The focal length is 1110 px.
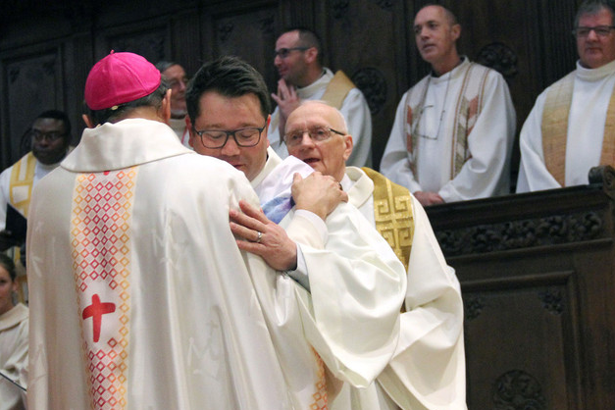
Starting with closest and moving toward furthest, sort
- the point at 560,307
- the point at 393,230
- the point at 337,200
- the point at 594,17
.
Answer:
the point at 337,200 < the point at 393,230 < the point at 560,307 < the point at 594,17

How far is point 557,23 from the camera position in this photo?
7965 millimetres

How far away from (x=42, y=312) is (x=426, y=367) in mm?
1411

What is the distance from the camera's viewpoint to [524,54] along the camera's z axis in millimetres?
8100

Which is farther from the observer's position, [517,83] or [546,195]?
[517,83]

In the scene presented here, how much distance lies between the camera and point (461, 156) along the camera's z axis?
7485 mm

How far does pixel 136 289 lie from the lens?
289 cm

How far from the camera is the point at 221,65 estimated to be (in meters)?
3.40

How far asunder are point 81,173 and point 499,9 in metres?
5.71

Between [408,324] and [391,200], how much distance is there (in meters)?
0.62

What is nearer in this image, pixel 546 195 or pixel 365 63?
pixel 546 195

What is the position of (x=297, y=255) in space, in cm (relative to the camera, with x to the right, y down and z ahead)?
(-3, 14, 303)

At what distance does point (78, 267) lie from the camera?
2955mm

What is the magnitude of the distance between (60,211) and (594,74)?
4963 millimetres

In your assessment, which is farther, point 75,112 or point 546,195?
point 75,112

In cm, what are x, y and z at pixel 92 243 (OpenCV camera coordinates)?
(-58, 10, 297)

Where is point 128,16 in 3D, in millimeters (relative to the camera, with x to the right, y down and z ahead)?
(-1546, -1635, 9572)

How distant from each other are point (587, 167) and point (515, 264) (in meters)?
1.33

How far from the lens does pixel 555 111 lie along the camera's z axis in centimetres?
726

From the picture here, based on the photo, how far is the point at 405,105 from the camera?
7945 millimetres

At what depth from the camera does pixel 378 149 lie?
8.60m

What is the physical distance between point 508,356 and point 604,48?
94.4 inches

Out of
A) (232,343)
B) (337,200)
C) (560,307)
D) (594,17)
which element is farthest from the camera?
(594,17)
